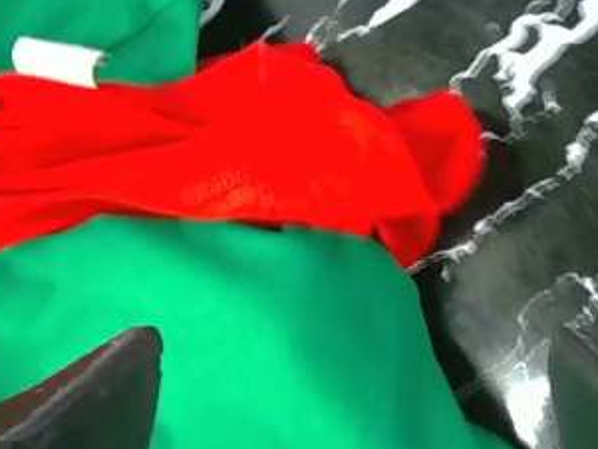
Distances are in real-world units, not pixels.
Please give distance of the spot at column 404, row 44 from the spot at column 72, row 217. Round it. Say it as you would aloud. Fourteen centimetres.
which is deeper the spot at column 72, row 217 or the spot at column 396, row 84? The spot at column 396, row 84.
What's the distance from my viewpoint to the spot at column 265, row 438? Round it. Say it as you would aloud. Twenty-four centimetres.
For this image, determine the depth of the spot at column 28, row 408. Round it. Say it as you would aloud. Ten centimetres.
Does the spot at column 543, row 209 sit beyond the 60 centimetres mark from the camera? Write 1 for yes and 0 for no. 0
